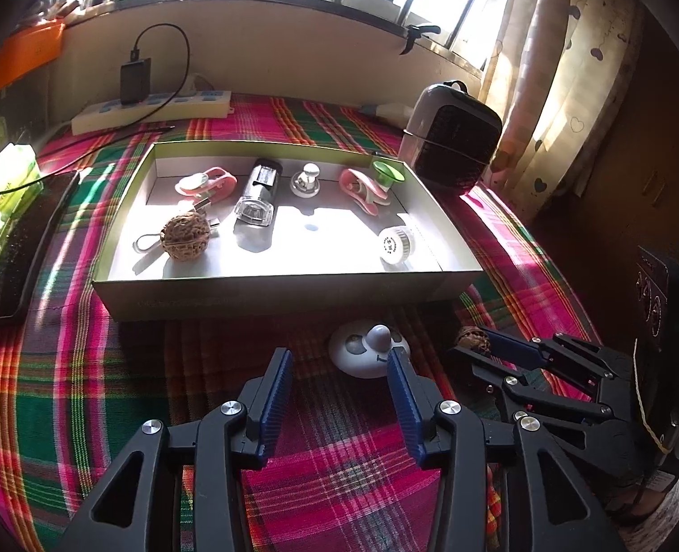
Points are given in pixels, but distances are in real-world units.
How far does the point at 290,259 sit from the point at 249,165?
10.5 centimetres

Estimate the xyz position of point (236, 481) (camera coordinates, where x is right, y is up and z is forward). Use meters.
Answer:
(-0.026, -0.051, 0.051)

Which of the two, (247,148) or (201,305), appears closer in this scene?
(201,305)

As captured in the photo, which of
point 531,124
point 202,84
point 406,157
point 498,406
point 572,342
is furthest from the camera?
point 531,124

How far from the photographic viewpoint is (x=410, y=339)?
0.170m

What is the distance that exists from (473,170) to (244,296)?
12.13 inches

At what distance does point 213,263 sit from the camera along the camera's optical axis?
0.160 m

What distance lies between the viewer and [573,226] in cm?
71.6

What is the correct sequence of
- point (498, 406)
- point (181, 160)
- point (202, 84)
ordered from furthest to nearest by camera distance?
point (202, 84), point (181, 160), point (498, 406)

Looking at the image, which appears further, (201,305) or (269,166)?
(269,166)

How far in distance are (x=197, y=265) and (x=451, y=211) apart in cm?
28.1

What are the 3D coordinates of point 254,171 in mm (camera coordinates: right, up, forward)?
(-66, 82, 198)

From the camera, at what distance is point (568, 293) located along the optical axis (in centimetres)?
30.1

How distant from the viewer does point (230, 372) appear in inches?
4.85

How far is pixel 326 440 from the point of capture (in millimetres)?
116

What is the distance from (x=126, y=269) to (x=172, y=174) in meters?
0.108

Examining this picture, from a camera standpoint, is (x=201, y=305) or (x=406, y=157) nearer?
(x=201, y=305)

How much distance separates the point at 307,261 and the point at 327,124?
309mm

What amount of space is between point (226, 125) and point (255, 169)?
168 millimetres

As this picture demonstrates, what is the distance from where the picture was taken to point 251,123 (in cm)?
31.9

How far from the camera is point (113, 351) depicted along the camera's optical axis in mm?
105

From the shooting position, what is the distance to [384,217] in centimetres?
24.8

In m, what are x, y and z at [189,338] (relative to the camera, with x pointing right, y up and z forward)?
(-0.078, -0.032, 0.126)
